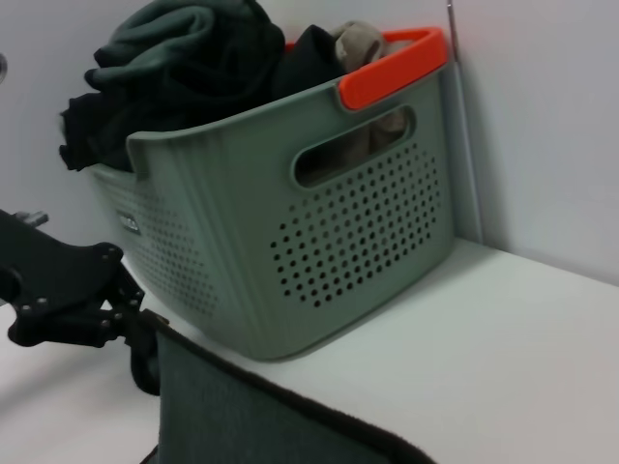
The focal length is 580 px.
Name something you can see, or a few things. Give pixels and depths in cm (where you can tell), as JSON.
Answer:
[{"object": "towel", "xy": [232, 417]}, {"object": "box", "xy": [319, 242], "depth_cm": 44.9}]

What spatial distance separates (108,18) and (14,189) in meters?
0.229

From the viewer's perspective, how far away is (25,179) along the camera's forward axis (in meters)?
0.695

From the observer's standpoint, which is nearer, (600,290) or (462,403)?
(462,403)

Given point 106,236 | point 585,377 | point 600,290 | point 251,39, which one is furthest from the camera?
point 106,236

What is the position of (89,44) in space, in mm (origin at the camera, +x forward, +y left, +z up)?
(691, 265, 221)

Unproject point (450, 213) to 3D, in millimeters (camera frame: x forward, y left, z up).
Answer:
(549, -126, 19)

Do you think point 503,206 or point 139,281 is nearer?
point 503,206

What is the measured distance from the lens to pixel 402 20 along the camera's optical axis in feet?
1.697

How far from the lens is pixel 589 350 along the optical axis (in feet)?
1.324

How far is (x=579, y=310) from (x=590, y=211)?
0.077 m

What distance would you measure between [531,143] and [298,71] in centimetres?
19.4

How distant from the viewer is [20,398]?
1.670ft

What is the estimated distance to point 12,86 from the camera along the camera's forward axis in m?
0.661

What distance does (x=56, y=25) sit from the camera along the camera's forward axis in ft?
2.188

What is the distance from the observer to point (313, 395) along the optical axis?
0.425 metres

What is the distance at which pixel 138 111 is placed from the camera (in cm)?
50.3

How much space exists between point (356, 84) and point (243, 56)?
0.183m
